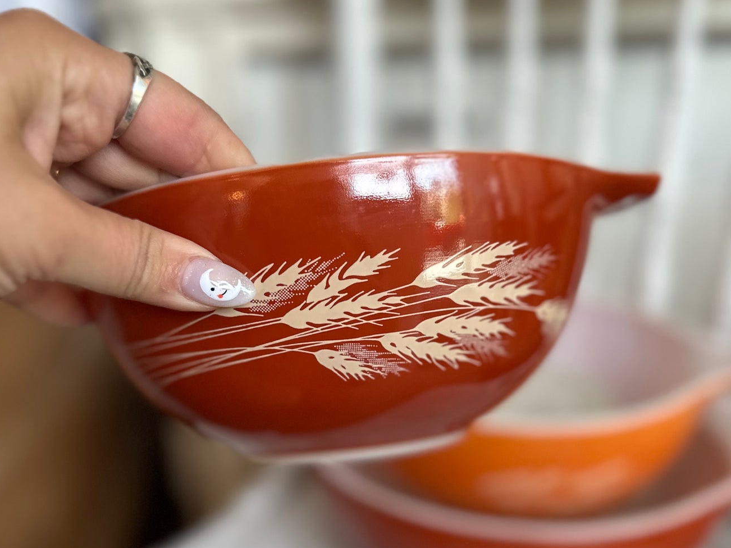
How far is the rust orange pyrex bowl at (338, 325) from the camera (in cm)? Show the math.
Endpoints: (110, 209), (657, 177)
Physical size ~ 13.1 cm
Size in pixels = sqrt((657 - 110)**2 + (209 - 177)**2) = 548 px
Focal length ~ 780 px
Depth = focal length * physical size / size in pixels = 780 * 13.1 / 548 = 18.6 cm
